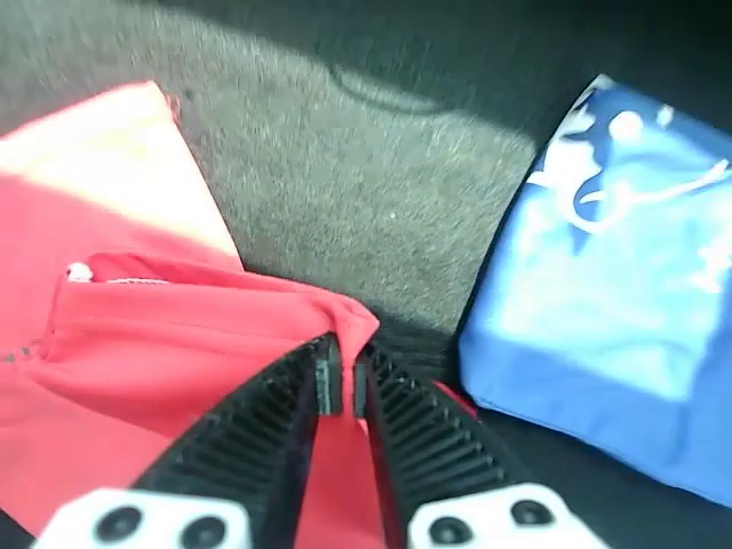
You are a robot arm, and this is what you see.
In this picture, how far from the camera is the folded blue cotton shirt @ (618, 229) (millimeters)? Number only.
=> 232
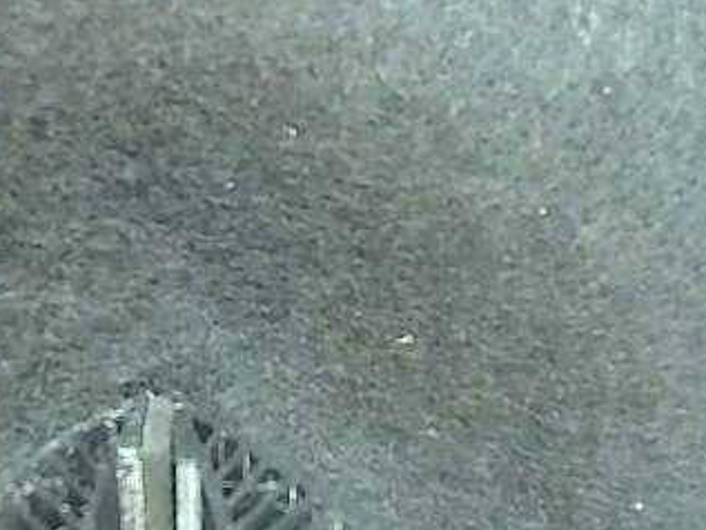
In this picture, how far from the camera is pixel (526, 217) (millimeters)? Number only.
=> 148
